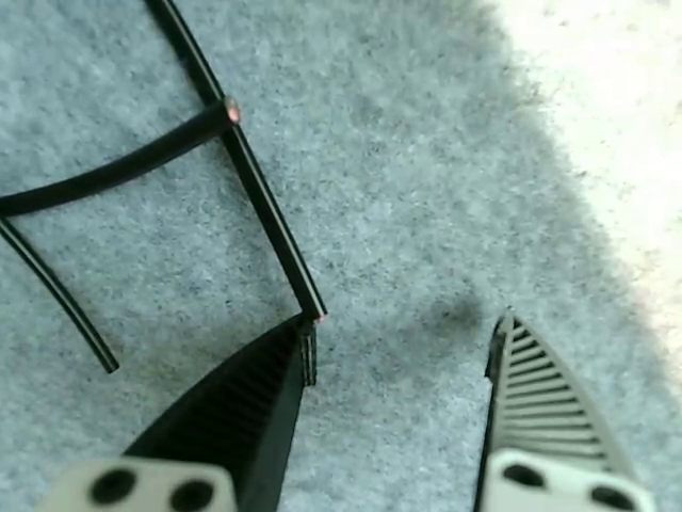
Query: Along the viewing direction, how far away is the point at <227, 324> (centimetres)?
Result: 13.7
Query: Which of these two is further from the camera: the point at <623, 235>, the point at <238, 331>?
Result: point at <238, 331>
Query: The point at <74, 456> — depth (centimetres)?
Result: 16.8
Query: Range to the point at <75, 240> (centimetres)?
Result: 12.7
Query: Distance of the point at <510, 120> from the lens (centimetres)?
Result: 10.6
